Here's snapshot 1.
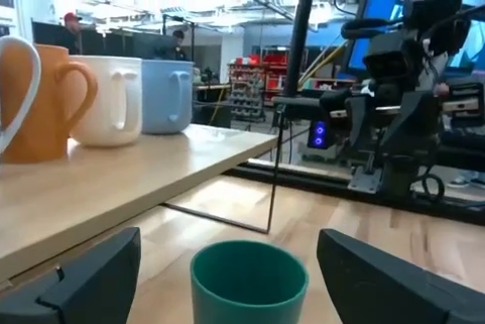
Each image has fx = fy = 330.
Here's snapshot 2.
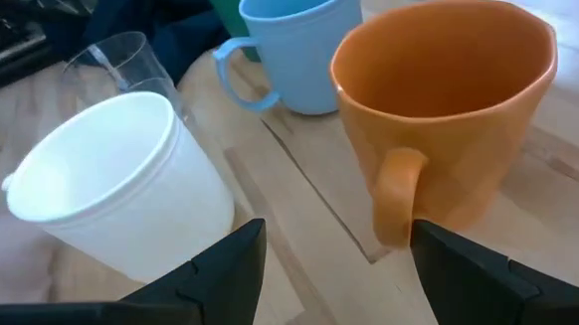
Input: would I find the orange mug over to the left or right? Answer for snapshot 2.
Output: right
